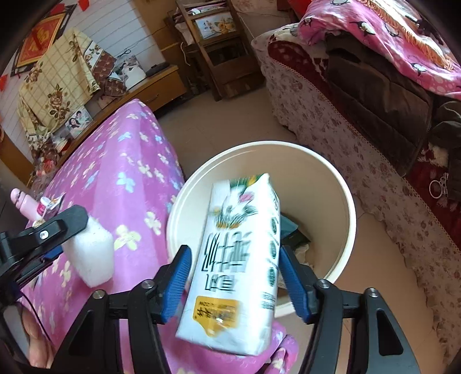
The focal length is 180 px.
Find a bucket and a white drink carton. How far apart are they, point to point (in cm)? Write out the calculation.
Bucket: at (259, 144), depth: about 28.3 cm
White drink carton: at (242, 259), depth: about 9.1 cm
Offset across the image: about 13.6 cm
Depth offset = 28.3 - 9.1 = 19.2 cm
Distance = sqrt(offset across the image^2 + depth offset^2) = sqrt(13.6^2 + 19.2^2) = 23.5 cm
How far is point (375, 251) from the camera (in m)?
0.429
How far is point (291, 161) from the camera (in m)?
0.280
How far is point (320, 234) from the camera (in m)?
0.346
